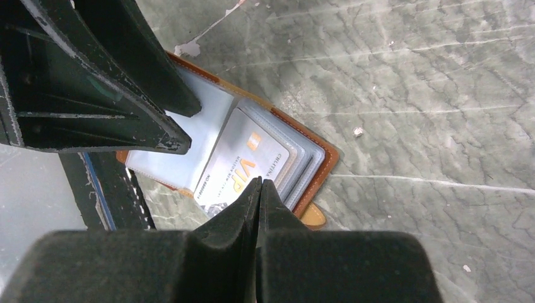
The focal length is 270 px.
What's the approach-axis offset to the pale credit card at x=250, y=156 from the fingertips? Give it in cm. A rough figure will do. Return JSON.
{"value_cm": 3}

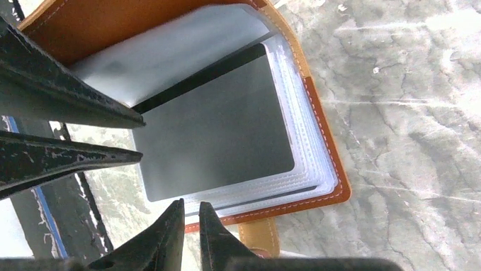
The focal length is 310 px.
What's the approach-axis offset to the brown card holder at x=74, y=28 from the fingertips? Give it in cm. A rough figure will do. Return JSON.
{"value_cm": 3}

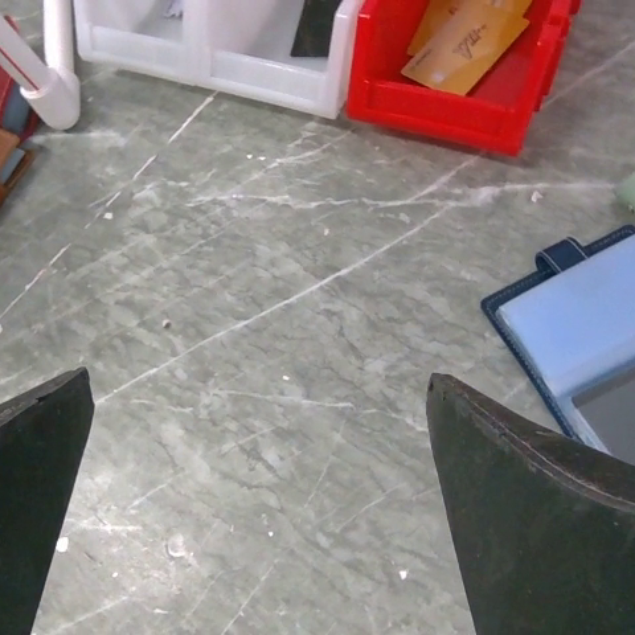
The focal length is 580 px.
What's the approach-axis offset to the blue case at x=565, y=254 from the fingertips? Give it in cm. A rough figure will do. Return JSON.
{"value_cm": 17}

